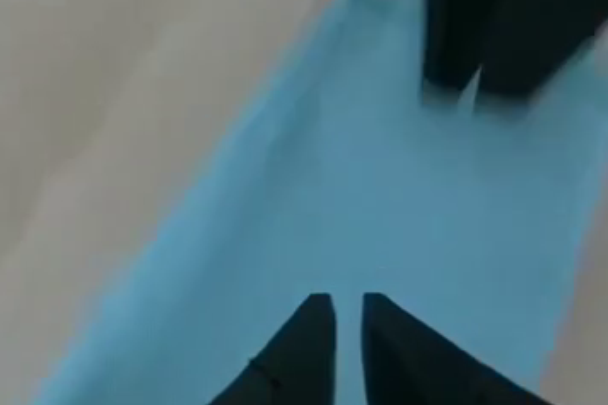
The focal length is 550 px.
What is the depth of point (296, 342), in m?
0.08
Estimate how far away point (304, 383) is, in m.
0.07
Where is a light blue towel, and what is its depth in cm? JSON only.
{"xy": [368, 192], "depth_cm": 19.6}
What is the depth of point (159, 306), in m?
0.17
